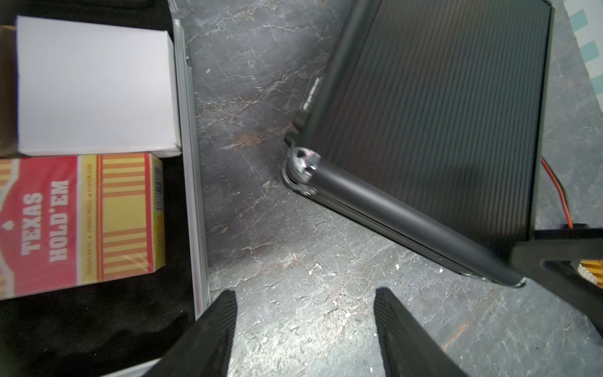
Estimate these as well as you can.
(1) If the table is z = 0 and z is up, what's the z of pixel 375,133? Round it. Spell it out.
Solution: Seven centimetres.
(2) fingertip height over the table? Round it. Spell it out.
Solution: Eight centimetres.
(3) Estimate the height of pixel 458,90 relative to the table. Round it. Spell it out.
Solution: Seven centimetres.
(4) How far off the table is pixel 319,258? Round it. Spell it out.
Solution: Zero centimetres.
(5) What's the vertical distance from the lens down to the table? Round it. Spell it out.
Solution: Eighteen centimetres.
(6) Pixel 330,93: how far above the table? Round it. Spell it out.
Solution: Seven centimetres.
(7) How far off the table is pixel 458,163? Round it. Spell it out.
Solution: Seven centimetres.
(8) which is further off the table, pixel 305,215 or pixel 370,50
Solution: Pixel 370,50.
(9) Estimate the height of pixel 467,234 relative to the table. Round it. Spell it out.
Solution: Seven centimetres.
